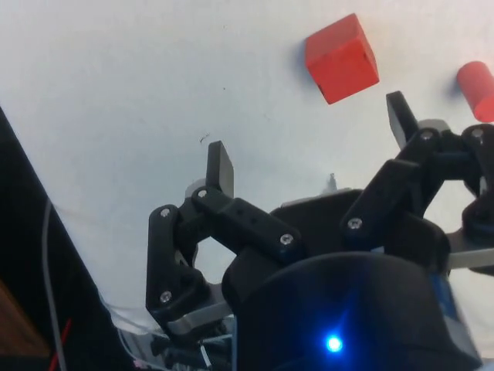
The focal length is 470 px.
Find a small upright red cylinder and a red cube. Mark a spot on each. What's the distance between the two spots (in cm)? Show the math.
Small upright red cylinder: pixel (477, 89), depth ≈ 41.8 cm
Red cube: pixel (340, 58), depth ≈ 40.0 cm
Difference across the image ≈ 12.6 cm
Depth difference = 41.8 - 40.0 = 1.8 cm
Distance = sqrt(difference across the image^2 + depth difference^2) = sqrt(12.6^2 + 1.8^2) = 12.7 cm
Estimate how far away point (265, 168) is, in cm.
55.8
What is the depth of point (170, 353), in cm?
88.0
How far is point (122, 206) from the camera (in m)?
0.628
